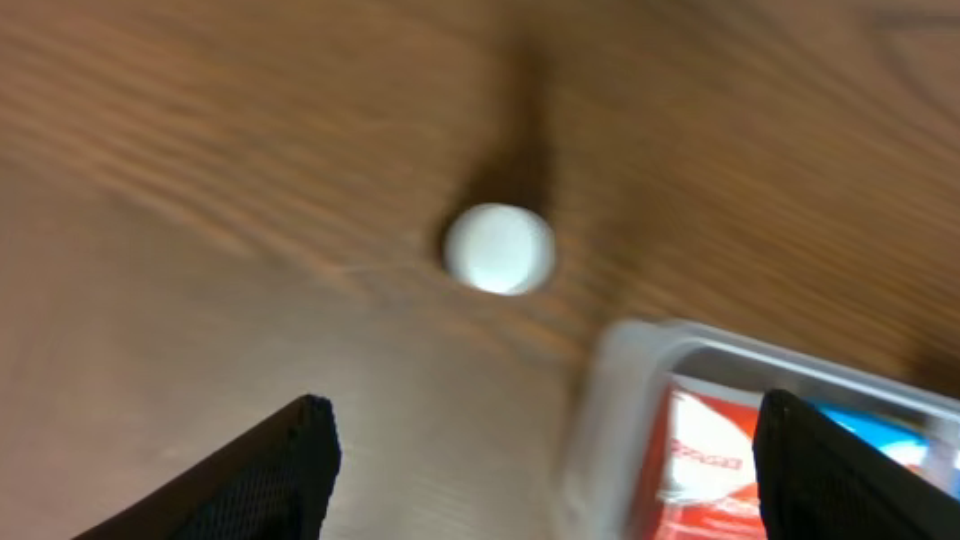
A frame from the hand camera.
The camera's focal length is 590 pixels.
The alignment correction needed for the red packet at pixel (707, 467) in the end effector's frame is 8 cm to the right and 15 cm down.
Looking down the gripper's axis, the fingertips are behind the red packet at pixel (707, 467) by 12 cm.
